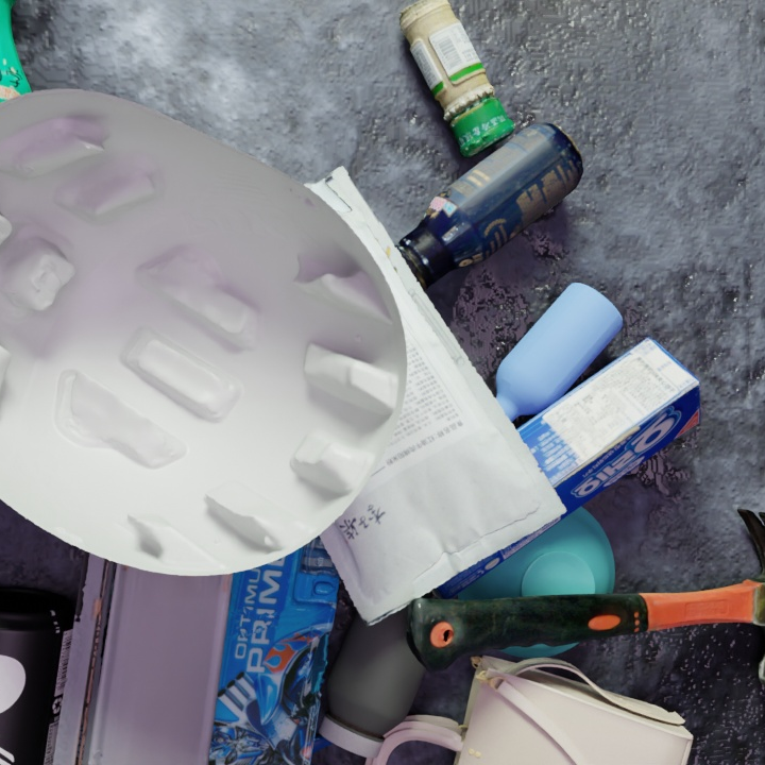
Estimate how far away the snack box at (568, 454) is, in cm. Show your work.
Endpoints: (436, 589), (699, 405)
Physical span ≈ 22.2 cm
Span in pixels = sqrt((699 - 436)^2 + (589 - 405)^2) = 321 px
Focal length ≈ 970 px
Distance from the camera = focal length * physical span / span in pixels = 970 * 22.2 / 321 = 67.1 cm
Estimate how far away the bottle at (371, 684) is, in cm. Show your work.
Endpoints: (405, 610), (343, 749)
Physical span ≈ 10.4 cm
Span in pixels = sqrt((405 - 343)^2 + (749 - 610)^2) = 152 px
Distance from the camera = focal length * physical span / span in pixels = 970 * 10.4 / 152 = 66.4 cm
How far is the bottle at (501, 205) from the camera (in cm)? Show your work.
Endpoints: (409, 267), (572, 140)
Physical span ≈ 14.3 cm
Span in pixels = sqrt((572 - 409)^2 + (267 - 140)^2) = 207 px
Distance from the camera = focal length * physical span / span in pixels = 970 * 14.3 / 207 = 67.0 cm
